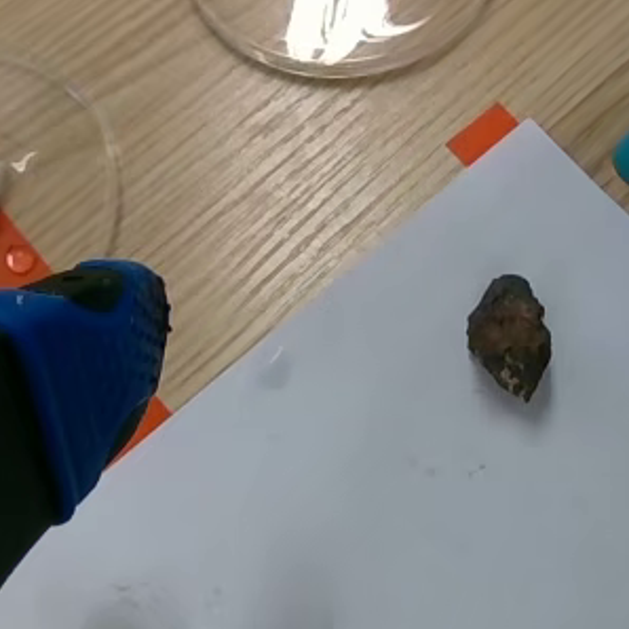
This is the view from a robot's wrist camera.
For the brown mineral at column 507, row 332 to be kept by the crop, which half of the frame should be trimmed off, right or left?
Left.
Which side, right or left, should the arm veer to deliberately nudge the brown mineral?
Right.
